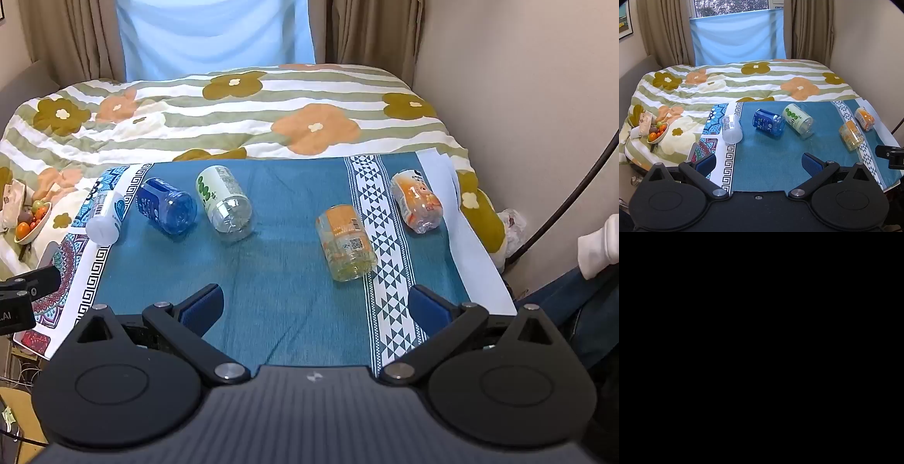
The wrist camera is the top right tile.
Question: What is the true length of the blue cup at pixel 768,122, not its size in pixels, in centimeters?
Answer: 10.2 cm

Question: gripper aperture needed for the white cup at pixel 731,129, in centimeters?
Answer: 5.7 cm

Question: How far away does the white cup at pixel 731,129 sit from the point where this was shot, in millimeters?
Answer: 374 mm

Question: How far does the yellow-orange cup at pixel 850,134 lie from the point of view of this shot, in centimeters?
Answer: 33.4 cm

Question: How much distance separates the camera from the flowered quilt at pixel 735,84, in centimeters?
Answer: 100.6 cm

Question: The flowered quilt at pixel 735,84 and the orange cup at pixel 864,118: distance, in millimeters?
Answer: 903 mm

